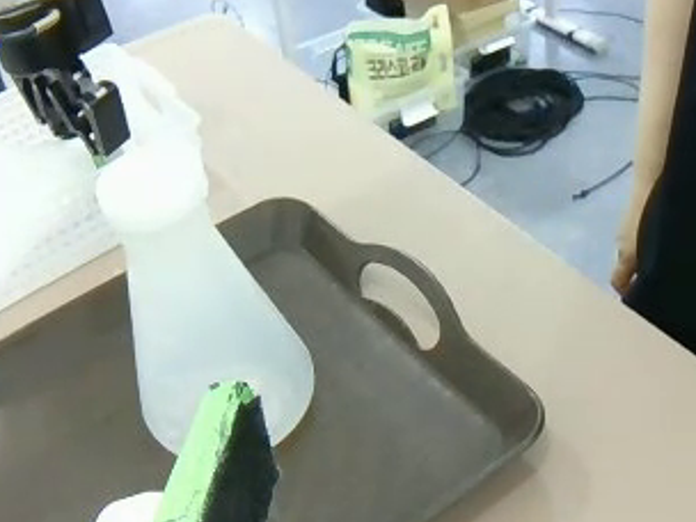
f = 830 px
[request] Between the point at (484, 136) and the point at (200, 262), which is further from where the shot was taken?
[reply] The point at (484, 136)
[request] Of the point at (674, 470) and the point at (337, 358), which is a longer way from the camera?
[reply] The point at (337, 358)
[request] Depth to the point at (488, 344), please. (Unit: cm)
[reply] 50.5 centimeters
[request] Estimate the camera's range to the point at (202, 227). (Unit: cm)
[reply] 39.2 centimeters
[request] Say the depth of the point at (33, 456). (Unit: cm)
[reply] 48.7 centimeters
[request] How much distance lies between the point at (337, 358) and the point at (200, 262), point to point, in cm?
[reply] 14.5 centimeters
